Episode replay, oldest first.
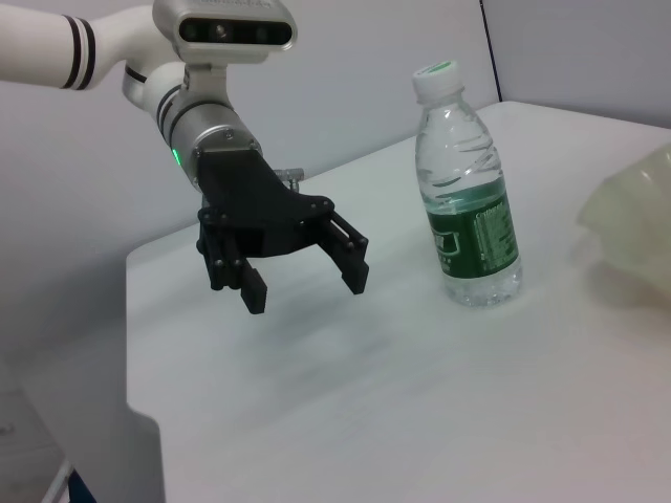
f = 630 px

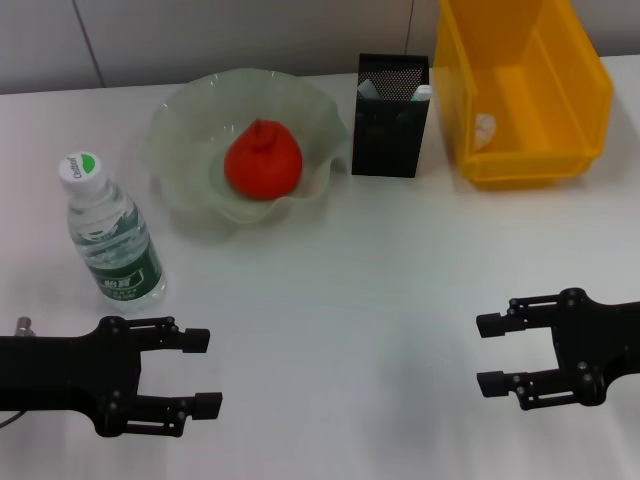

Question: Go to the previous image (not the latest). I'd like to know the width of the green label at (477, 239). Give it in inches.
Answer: 2.2 in.

